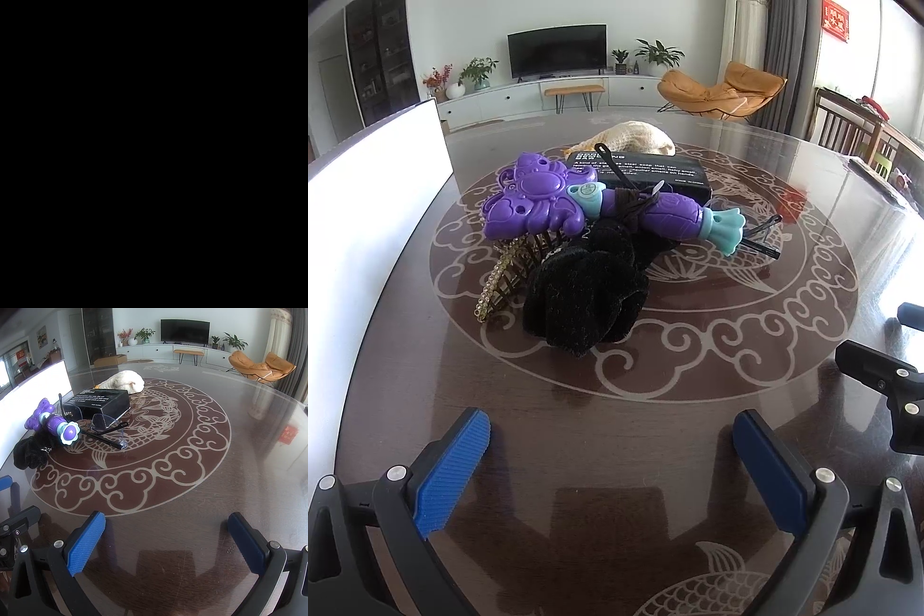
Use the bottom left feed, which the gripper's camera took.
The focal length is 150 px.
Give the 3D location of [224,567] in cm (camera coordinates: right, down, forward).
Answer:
(5.3, 8.1, 8.1)

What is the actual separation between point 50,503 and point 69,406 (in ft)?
0.49

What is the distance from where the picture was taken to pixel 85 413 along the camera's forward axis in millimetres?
188

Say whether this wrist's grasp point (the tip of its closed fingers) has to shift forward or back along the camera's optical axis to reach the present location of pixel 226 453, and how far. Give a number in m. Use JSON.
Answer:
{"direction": "forward", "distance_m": 0.027}

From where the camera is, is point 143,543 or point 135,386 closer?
point 143,543

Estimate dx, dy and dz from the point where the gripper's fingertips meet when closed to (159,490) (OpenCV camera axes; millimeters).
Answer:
(-6, -18, 3)

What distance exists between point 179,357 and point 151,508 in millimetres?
2815

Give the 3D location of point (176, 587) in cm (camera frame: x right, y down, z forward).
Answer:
(1.4, 9.1, 7.6)

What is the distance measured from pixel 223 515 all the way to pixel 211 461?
59 mm

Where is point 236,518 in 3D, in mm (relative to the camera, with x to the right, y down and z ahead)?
(60, 41, 89)

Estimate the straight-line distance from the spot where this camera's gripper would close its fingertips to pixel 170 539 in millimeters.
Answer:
30

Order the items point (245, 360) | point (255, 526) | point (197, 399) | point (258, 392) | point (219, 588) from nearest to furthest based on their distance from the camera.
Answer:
point (219, 588)
point (255, 526)
point (197, 399)
point (258, 392)
point (245, 360)

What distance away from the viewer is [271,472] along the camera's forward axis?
0.429 feet

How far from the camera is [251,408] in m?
0.22

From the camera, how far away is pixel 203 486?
5.08 inches

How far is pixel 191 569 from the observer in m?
0.08

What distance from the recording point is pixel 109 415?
0.18 m

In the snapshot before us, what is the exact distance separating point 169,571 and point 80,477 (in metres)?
0.13

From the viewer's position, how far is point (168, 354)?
6.978 feet

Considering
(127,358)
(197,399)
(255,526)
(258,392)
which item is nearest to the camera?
(255,526)

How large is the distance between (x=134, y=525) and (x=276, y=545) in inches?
4.14

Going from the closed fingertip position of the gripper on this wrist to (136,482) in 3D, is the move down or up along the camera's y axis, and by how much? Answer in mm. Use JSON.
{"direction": "up", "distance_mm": 25}

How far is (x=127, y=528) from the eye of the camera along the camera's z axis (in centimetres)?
11.0

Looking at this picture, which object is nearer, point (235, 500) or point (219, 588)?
point (219, 588)

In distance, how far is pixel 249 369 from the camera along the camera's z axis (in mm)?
1160

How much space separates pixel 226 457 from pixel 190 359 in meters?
2.70

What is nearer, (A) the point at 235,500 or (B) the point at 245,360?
(A) the point at 235,500
